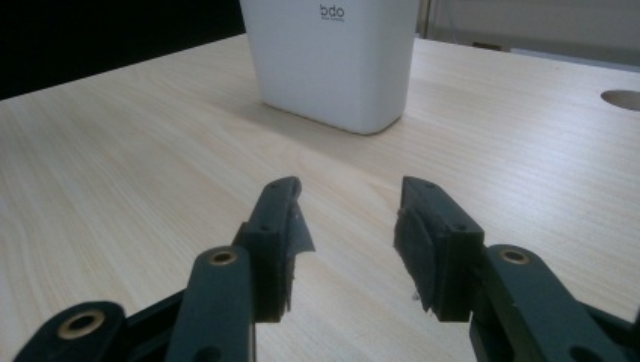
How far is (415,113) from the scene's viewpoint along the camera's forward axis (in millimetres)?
304

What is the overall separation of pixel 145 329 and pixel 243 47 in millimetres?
504

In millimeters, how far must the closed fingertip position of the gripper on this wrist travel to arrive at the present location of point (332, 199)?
103

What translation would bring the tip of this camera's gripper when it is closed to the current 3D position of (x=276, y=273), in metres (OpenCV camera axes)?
(-0.019, 0.013, -0.037)

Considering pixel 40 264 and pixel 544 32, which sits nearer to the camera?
pixel 40 264

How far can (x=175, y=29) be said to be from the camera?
61.3 cm

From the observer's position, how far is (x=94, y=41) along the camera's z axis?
54.3 cm

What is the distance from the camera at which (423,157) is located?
0.247m

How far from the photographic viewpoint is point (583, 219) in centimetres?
18.5

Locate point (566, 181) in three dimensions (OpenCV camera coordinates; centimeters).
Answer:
(16.2, 0.0, 21.3)

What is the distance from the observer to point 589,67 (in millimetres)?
370

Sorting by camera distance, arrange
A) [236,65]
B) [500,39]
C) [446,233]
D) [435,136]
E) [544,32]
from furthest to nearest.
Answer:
[500,39] > [544,32] > [236,65] > [435,136] > [446,233]

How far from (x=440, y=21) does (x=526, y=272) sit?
5.904ft

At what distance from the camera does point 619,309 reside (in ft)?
0.467

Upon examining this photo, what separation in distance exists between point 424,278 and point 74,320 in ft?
0.243

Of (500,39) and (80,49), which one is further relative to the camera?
(500,39)

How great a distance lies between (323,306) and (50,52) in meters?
0.614

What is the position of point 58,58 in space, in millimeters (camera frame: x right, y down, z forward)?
(-416, -198, 519)

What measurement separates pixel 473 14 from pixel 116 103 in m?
1.574

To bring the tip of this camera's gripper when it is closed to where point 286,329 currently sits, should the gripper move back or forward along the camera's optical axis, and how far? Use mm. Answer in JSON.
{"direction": "forward", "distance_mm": 35}

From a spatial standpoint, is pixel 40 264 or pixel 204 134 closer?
pixel 40 264

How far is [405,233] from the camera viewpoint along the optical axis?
9.6 centimetres

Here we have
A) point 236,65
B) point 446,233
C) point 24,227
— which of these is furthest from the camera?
point 236,65

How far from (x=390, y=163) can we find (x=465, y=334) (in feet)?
0.427

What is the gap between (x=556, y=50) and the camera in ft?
4.228

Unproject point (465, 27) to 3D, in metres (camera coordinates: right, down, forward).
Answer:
(0.683, -0.716, 1.510)

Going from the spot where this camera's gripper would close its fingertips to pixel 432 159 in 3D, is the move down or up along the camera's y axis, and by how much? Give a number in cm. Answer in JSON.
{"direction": "up", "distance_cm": 2.5}
